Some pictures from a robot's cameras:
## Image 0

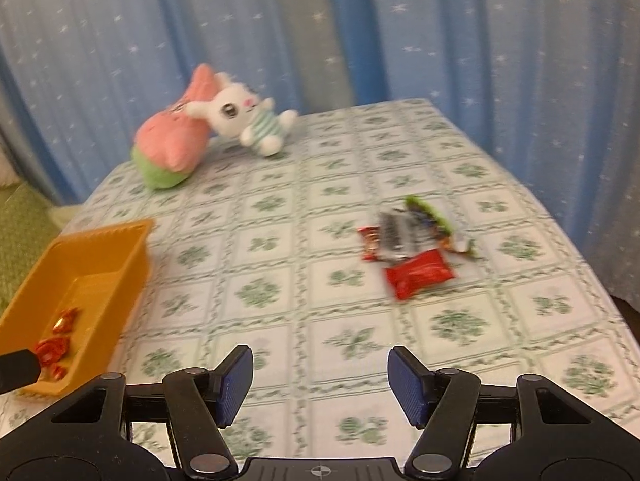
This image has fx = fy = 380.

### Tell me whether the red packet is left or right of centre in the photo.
right

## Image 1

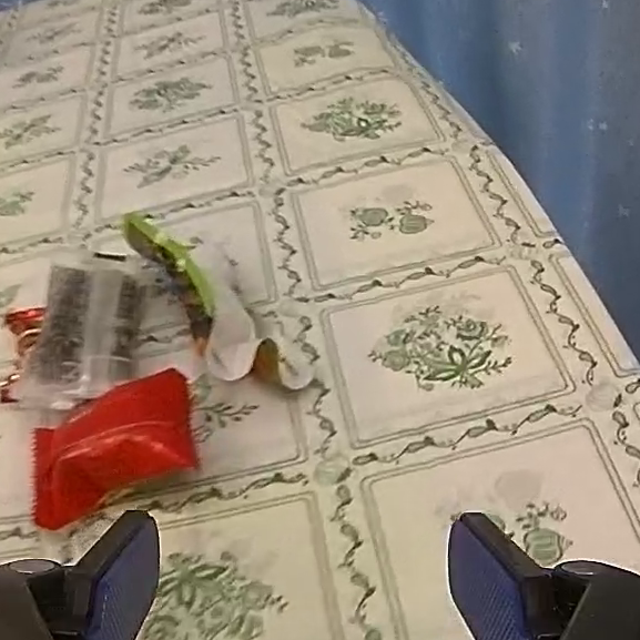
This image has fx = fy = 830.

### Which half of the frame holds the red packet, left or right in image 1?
left

